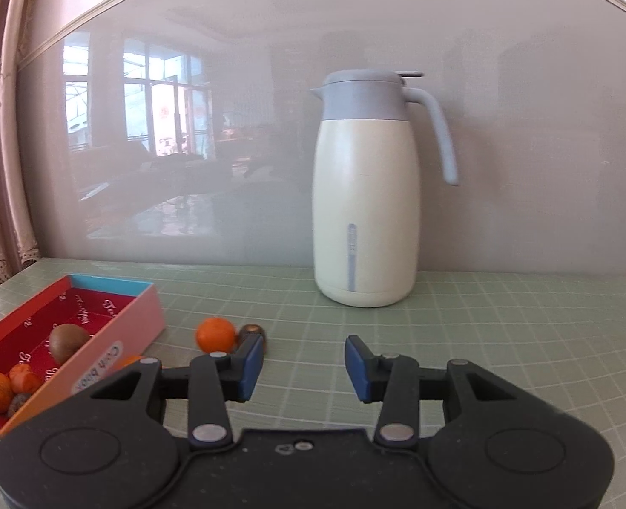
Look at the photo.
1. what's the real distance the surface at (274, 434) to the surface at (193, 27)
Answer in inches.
21.8 in.
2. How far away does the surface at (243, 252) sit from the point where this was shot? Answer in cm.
51.0 cm.
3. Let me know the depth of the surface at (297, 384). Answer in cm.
25.2 cm.
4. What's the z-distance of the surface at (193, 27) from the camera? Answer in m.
0.390 m.
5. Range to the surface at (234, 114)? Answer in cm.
43.5 cm.
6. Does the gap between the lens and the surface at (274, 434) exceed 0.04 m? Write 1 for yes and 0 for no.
1
